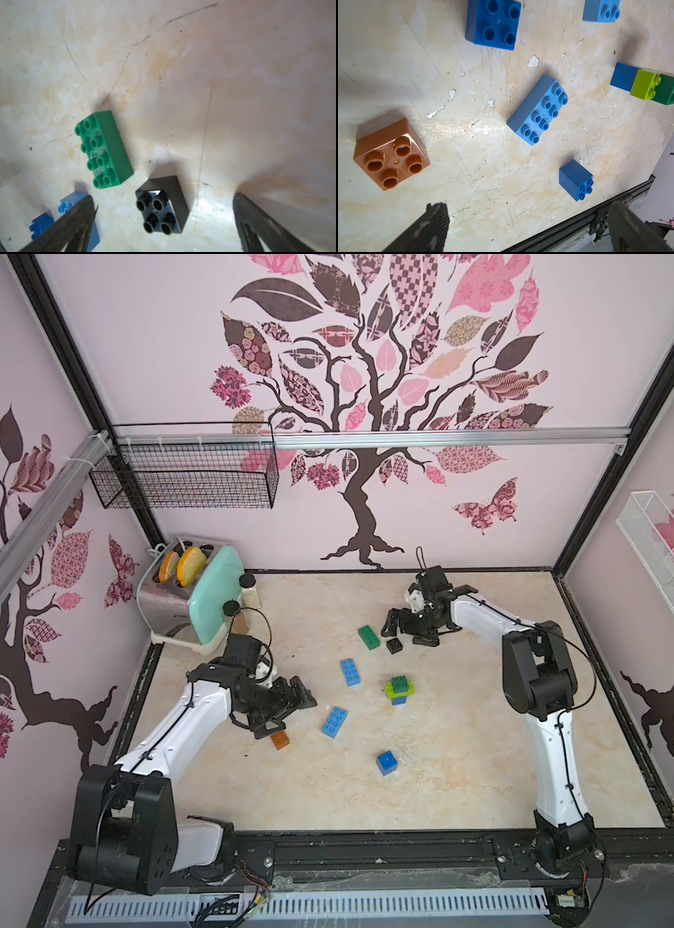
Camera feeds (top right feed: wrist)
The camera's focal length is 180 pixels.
What about the brown square studded brick at pixel [391, 154], within 140 mm of the jaw tips?
A) Yes
B) No
-> A)
Up or down, going by the wrist camera, to point the end effector at the blue square studded brick at pixel [492, 19]?
A) down
B) up
-> B)
How far forward, along the gripper's axis, is the blue square studded brick at pixel [492, 19] from the tips of the jaws?
A) 72 mm
B) 39 mm
-> A)
What left-right shift would put the TCP in line with the blue square studded brick at pixel [492, 19]?
A) 22 mm to the right
B) 22 mm to the left
-> B)
